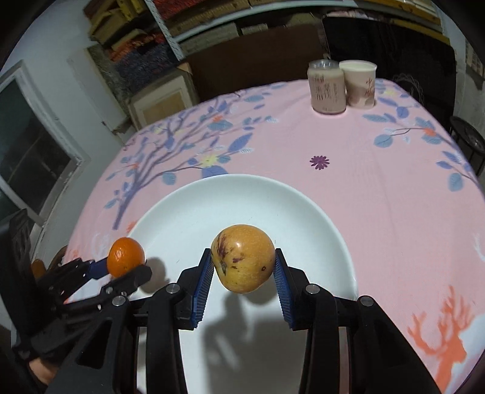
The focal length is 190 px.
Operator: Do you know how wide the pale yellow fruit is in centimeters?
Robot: It measures about 3.9cm.
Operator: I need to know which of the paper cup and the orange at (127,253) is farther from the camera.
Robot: The paper cup lies farther out.
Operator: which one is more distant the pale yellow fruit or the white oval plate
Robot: That would be the white oval plate.
